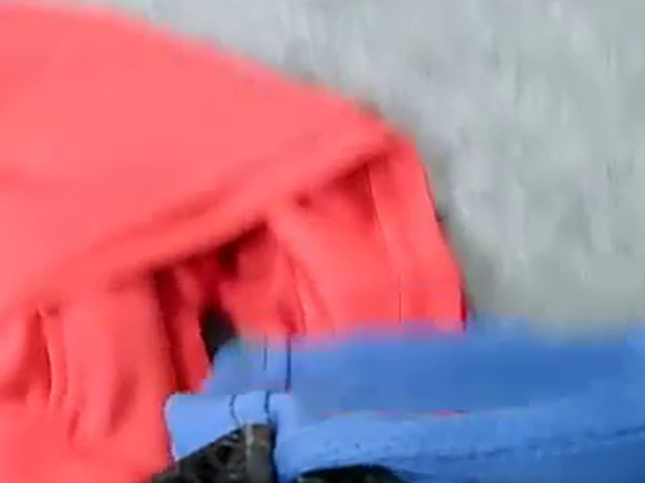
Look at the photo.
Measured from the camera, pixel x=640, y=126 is two hundred seventy millimetres away.
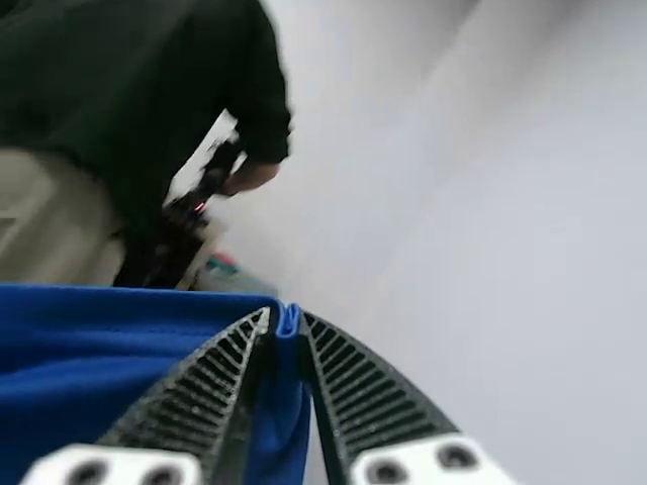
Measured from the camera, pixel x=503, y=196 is one thousand two hundred two millimetres away.
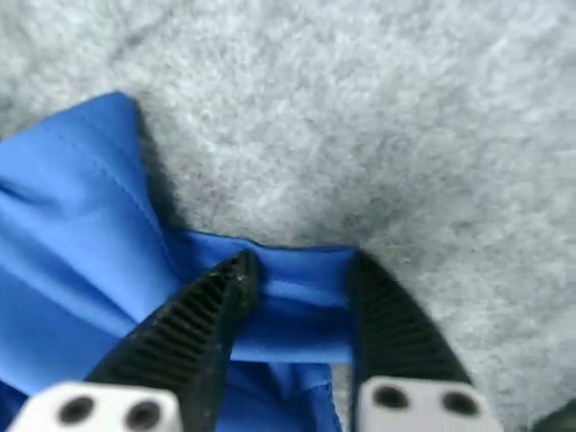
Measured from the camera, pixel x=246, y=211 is one hundred sixteen millimetres away.
